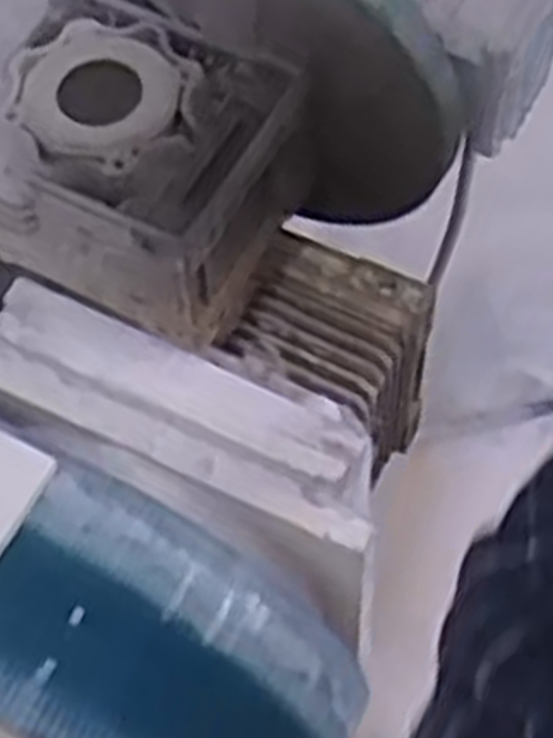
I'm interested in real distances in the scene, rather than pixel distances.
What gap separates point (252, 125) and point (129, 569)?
0.690 ft

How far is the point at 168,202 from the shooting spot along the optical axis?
1.962 ft

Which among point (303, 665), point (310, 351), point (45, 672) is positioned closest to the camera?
point (45, 672)

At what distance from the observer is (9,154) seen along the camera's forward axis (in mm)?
617

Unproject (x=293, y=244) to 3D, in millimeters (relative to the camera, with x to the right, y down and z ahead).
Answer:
(9, -68, 731)

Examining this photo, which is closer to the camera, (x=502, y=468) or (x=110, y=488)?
(x=110, y=488)

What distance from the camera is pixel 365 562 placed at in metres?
0.639

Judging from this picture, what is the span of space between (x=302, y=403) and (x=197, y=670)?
0.134 metres

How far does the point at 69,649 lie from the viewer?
0.578m

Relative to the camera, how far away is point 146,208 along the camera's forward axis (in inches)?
23.24

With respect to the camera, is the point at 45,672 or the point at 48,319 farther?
the point at 48,319

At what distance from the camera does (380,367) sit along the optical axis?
0.715 metres

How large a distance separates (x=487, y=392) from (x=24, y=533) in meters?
0.937

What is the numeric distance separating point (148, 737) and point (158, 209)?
22.6 cm

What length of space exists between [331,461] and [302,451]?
14mm

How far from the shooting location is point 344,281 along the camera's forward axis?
723 mm

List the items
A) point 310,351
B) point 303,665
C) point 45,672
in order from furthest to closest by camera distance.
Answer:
point 310,351 > point 303,665 > point 45,672

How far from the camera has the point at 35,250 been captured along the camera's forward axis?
65.3 centimetres

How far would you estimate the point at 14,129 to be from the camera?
1.995 feet

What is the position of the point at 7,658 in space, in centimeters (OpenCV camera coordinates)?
(-11.3, 12.1, 57.7)

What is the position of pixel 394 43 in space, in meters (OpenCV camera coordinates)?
(0.053, -0.146, 0.596)

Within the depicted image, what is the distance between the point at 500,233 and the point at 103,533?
3.349ft

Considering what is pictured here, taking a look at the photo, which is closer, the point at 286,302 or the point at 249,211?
the point at 249,211
